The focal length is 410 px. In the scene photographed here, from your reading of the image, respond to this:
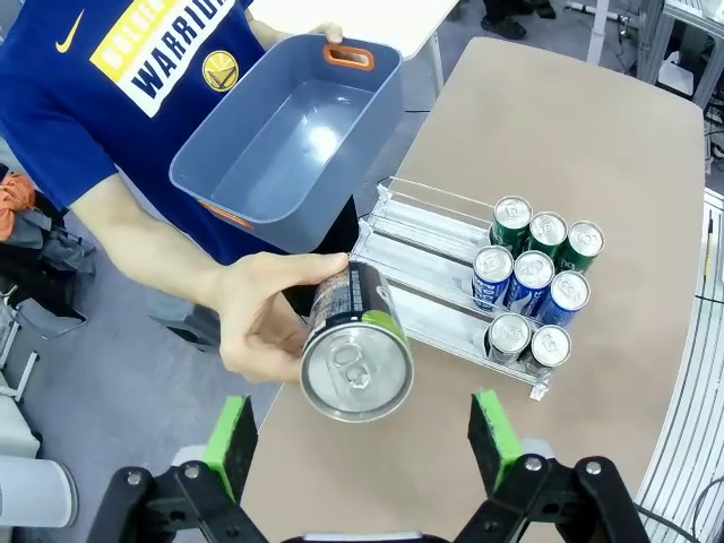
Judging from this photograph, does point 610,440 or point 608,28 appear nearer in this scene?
point 610,440

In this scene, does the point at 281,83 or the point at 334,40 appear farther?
the point at 281,83

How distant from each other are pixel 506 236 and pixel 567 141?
0.326 m

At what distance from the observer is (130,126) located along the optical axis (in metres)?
0.445

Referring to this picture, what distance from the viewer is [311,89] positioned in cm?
55.9

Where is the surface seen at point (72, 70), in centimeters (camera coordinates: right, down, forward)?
(-34.3, -24.0, 34.7)

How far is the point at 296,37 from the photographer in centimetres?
49.9

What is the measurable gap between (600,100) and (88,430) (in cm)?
247.8

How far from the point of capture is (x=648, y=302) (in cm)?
55.4

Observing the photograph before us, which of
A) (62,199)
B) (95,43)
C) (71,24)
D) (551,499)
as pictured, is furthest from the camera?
(62,199)

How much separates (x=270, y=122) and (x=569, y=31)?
95.36 inches

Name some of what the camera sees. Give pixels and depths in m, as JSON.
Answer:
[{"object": "can", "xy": [356, 352], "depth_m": 0.184}]

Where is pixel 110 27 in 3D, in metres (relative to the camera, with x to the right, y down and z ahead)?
(-0.309, -0.301, 0.360)

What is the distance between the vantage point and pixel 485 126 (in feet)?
2.454

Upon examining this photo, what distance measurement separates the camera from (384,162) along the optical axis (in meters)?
1.914

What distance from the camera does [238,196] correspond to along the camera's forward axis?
0.514 meters

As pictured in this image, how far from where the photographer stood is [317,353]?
18.2cm

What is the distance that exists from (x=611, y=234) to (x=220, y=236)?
2.247 feet
